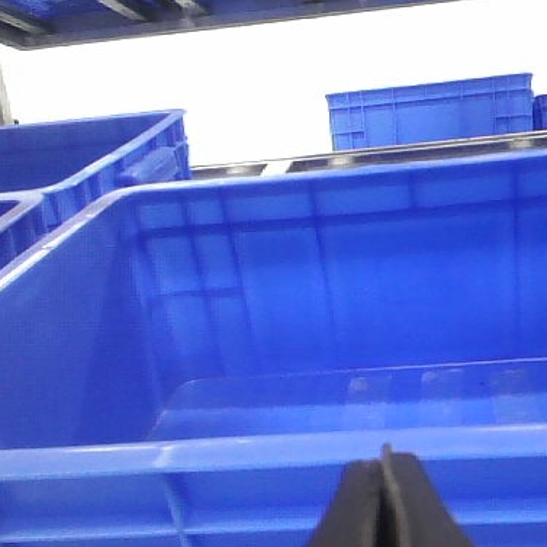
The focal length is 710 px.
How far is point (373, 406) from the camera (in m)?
0.500
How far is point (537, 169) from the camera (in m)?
0.466
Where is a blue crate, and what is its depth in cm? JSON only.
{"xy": [475, 106], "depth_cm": 139.1}
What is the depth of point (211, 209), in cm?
49.8
